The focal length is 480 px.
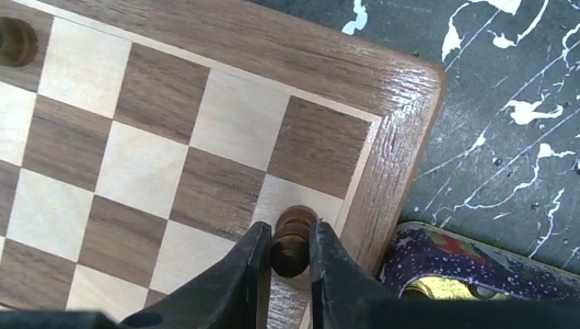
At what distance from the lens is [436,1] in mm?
185

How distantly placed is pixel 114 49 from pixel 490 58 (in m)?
0.145

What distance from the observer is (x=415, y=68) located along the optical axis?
0.166 m

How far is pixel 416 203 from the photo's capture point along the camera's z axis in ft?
0.650

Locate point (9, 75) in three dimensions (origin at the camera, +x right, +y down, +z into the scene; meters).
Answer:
(-0.106, -0.034, 0.184)

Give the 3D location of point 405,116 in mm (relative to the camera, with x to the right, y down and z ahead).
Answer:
(42, -17, 169)

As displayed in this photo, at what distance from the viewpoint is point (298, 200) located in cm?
17.8

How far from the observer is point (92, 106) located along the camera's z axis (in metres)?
0.182

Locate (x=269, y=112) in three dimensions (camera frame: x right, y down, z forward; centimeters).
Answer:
(-0.7, -1.9, 17.5)

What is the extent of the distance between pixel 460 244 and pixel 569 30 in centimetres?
9.4

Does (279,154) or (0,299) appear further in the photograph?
(0,299)

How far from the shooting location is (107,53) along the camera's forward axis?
0.178 meters

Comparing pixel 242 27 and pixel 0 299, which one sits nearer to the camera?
pixel 242 27

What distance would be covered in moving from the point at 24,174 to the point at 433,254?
15.7cm

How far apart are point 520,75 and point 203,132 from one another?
12.7 centimetres

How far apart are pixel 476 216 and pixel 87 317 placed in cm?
18.4

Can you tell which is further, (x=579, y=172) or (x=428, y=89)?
(x=579, y=172)

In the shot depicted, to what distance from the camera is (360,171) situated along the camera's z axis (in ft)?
0.569

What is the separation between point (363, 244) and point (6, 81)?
0.148 m

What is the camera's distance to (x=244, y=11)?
0.560 feet

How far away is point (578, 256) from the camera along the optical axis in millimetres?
193
